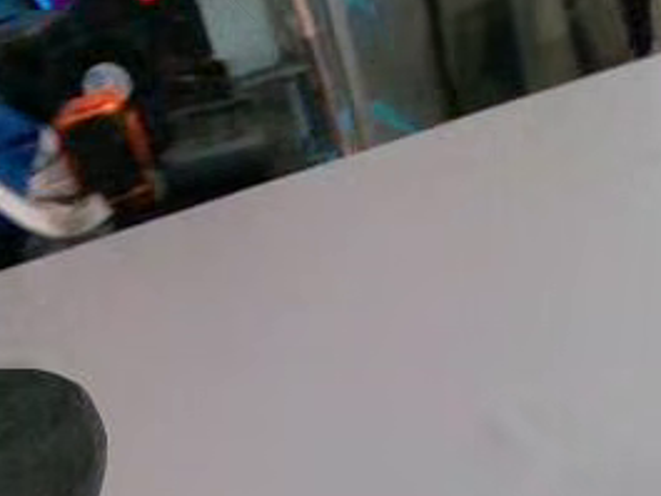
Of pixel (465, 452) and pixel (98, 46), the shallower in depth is pixel (465, 452).
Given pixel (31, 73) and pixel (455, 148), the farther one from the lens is pixel (31, 73).
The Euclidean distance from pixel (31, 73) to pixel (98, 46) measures 7.5cm.
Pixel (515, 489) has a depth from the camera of 35.7cm.
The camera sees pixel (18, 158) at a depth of 95.0cm.
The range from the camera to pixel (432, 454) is 38.9cm.
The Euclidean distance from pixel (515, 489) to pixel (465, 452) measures 3.3cm.
